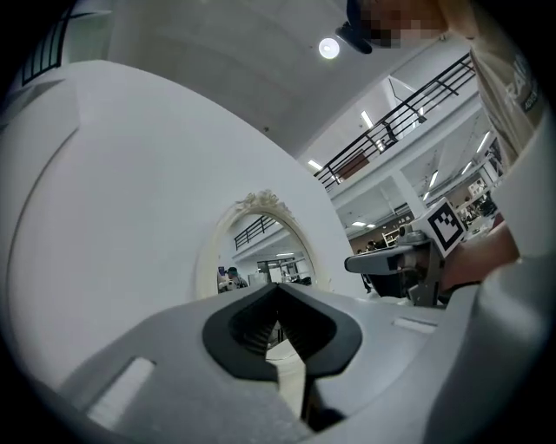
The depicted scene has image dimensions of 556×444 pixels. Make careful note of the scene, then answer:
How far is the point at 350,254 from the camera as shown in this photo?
41.82 inches

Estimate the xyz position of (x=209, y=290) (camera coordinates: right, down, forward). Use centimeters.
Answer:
(-18.8, 19.6, 31.4)

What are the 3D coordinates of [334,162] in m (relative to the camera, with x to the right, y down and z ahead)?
(1.891, -1.919, 3.962)

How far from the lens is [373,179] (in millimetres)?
2531

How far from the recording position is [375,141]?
261.2 centimetres

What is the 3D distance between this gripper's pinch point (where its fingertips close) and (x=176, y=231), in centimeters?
40.2

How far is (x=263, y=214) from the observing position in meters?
0.602

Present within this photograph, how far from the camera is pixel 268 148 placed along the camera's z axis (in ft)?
3.393

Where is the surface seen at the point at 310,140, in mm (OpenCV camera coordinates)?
(1252, -3086, 4512)

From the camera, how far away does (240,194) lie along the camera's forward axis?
58.4 cm

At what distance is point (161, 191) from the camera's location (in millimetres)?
366

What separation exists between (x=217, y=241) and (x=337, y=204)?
11.732 feet

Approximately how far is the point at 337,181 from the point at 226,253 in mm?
3787

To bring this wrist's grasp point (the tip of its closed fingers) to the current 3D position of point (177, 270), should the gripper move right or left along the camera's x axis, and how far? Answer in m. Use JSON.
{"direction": "left", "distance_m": 0.288}

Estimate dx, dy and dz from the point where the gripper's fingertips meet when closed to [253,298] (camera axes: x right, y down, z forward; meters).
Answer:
(-0.024, -0.001, -0.031)

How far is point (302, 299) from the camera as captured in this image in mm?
78

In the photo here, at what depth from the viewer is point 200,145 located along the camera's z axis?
0.574 metres

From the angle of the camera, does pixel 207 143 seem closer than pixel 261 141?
Yes

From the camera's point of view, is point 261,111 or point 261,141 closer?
point 261,141

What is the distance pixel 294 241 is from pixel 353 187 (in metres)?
3.050

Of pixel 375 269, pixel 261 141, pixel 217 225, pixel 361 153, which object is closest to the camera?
pixel 375 269

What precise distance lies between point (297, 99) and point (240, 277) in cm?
485.8

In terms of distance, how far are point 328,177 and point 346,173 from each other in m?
0.584

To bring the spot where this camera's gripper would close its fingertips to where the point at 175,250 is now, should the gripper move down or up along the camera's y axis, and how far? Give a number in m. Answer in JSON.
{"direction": "down", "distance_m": 0.035}

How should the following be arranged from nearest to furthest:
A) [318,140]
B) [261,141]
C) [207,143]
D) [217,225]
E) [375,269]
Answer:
[375,269], [217,225], [207,143], [261,141], [318,140]

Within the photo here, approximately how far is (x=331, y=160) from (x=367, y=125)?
2.951 metres

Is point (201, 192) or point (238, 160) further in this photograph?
point (238, 160)
